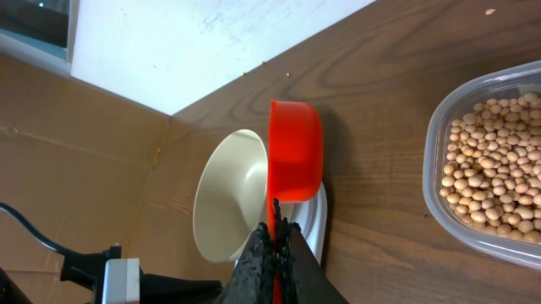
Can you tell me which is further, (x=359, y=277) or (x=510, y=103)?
(x=359, y=277)

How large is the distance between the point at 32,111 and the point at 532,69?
1.110m

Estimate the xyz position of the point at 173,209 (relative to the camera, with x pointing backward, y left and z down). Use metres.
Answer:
(-0.749, 0.258, 0.161)

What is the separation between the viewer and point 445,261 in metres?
0.228

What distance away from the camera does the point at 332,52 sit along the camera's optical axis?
0.431 meters

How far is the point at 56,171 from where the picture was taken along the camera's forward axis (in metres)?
0.859

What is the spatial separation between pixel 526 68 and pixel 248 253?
0.660ft

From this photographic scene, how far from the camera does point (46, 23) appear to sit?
0.778 metres

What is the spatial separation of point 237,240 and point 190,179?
1.237ft

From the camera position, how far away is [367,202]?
0.991ft

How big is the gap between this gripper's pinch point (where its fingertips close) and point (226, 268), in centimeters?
41.3

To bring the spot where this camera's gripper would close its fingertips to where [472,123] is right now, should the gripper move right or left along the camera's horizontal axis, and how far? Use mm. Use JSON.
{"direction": "right", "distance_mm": 144}

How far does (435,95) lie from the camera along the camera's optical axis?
28.1 centimetres

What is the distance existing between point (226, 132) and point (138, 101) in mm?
547

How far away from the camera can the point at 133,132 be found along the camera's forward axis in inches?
39.47

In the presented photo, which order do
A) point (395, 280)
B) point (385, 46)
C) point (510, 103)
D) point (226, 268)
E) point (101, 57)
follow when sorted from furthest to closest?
point (101, 57), point (226, 268), point (385, 46), point (395, 280), point (510, 103)

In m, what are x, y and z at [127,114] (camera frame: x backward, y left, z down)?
(-0.991, 0.510, -0.131)

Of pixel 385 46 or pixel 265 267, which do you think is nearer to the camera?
pixel 265 267

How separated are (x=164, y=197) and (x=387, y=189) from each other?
0.712 metres

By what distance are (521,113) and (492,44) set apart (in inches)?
4.60

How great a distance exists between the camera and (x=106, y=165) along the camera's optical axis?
3.093 feet

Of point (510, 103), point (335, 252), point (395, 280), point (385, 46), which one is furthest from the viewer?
point (385, 46)

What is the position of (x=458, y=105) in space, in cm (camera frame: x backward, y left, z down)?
(-19.3, -13.6, -3.2)

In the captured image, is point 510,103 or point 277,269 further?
point 510,103

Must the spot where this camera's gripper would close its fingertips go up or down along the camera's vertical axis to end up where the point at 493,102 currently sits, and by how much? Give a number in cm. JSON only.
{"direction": "up", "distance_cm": 6.8}

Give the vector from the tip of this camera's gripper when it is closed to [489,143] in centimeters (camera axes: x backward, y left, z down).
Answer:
(-8.9, -15.0, -3.9)

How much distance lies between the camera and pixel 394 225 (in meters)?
0.271
